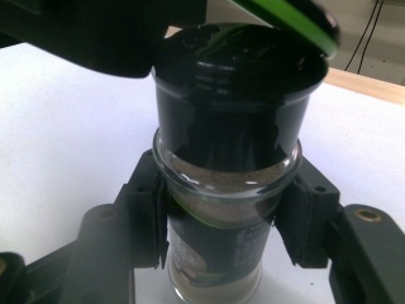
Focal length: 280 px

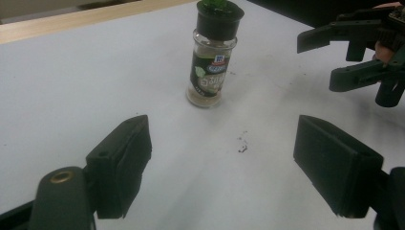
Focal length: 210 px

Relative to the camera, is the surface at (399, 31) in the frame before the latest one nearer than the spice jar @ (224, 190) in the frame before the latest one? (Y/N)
N
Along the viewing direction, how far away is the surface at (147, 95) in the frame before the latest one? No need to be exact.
0.26m
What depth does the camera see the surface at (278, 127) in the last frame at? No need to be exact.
0.24m
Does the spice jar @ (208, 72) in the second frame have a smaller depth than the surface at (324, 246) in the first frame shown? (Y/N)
N
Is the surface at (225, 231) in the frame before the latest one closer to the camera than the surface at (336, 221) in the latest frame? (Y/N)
Y
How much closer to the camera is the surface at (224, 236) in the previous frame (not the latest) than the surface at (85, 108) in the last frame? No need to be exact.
0.14m
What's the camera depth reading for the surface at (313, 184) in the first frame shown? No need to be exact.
0.07m
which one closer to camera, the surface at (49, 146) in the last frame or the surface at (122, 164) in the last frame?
the surface at (122, 164) in the last frame
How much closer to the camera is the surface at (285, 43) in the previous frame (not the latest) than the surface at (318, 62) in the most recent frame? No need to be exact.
0.31m
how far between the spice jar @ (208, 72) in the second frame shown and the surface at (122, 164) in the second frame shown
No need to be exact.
0.15m
